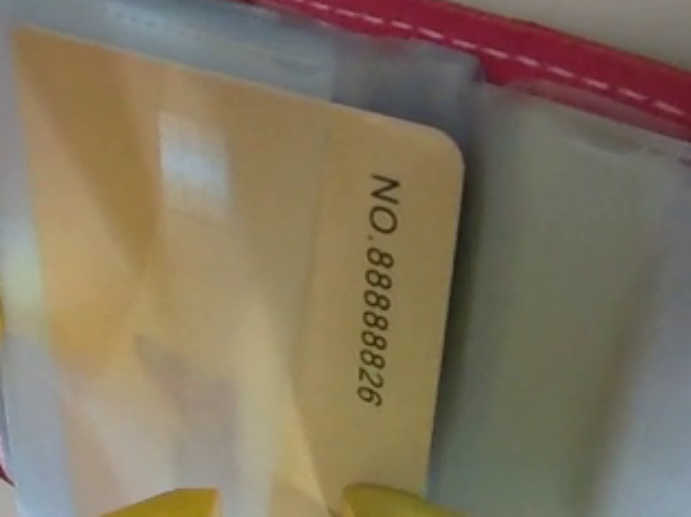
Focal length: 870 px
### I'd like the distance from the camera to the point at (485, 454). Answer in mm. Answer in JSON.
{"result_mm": 91}

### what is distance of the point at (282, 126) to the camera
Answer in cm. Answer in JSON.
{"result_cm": 8.3}

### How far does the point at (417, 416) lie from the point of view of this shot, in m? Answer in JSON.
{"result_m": 0.089}

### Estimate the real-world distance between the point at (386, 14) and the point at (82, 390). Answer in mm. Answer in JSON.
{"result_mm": 73}

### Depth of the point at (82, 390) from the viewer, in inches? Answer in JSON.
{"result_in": 4.8}

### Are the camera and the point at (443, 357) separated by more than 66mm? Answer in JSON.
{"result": true}

